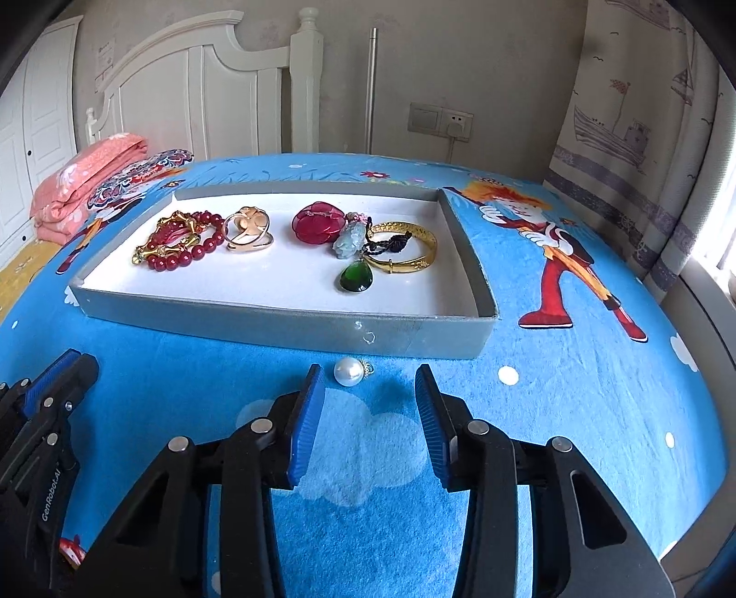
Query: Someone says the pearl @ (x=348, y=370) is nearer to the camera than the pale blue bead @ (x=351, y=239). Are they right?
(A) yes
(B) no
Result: A
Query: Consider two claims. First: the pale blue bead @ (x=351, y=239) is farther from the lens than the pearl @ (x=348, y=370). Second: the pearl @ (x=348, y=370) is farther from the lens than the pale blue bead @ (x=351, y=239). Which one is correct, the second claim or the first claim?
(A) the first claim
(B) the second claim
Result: A
